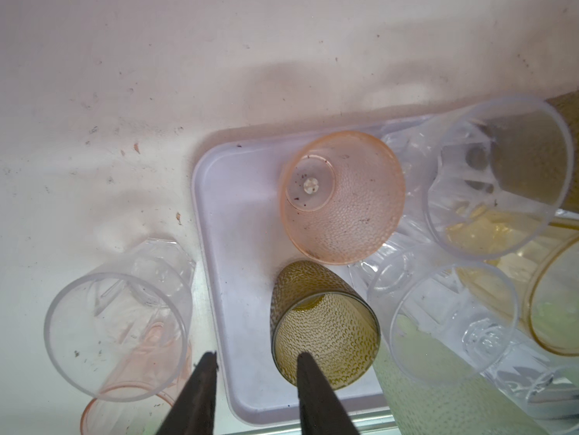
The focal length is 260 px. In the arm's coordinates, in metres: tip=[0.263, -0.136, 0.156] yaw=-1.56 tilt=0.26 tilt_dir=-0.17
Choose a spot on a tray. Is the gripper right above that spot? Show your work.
Tray: pixel (248, 247)
Spot straight below the gripper: (245, 246)
Offset right in the picture: about 0.002 m
Offset up in the picture: about -0.001 m
Picture right, in the arm's axes = (cos(yaw), sin(yaw)) = (cos(-1.56), sin(-1.56)) = (0.011, -1.000)
Picture up, in the arm's axes = (-sin(yaw), cos(yaw)) = (1.000, 0.011)
Move = offset right * picture right + offset up * picture up = 0.002 * (0.011, -1.000) + (-0.001) * (1.000, 0.011) = (-0.001, -0.002) m
Goal = tip + move = (0.263, -0.136) + (-0.001, -0.002) = (0.262, -0.138) m
Length of the move = sqrt((-0.001)^2 + (-0.002)^2) = 0.002 m
Lined up (within 0.02 m)? 0.002 < 0.02, so yes
